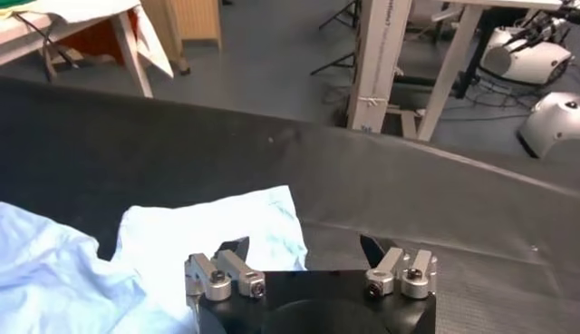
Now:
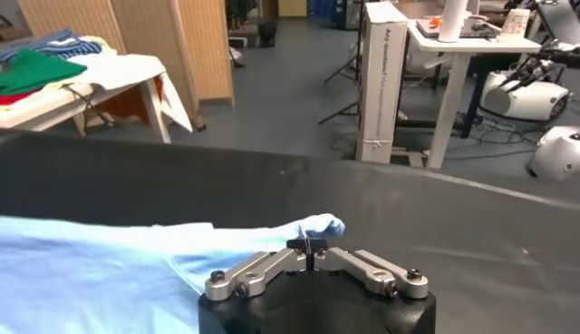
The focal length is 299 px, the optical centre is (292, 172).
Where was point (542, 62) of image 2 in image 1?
[553, 20]
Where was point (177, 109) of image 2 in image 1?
[155, 50]
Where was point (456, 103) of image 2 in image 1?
[459, 63]
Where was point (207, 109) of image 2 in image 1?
[191, 51]
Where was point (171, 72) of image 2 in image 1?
[148, 5]
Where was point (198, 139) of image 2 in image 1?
[181, 84]
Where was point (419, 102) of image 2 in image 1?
[417, 56]
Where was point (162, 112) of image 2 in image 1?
[138, 53]
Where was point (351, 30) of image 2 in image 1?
out of view
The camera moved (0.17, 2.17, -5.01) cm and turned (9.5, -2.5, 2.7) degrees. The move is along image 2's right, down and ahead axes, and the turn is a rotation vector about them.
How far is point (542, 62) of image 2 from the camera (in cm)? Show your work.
Match in image 1: (553, 20)
Lens distortion: small
Corrected for the turn = (553, 20) rotated by (-9.5, 2.5, -2.7) degrees = (551, 62)
Shift in x = 551 - 542 = 9 px, too small to triangulate
Estimated depth ≈ 152.0 cm
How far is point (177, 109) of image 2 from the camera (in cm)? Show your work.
Match in image 1: (155, 50)
Lens distortion: small
Corrected for the turn = (155, 50) rotated by (-9.5, 2.5, -2.7) degrees = (173, 112)
Shift in x = 173 - 177 = -4 px, too small to triangulate
Estimated depth ≈ 117.3 cm
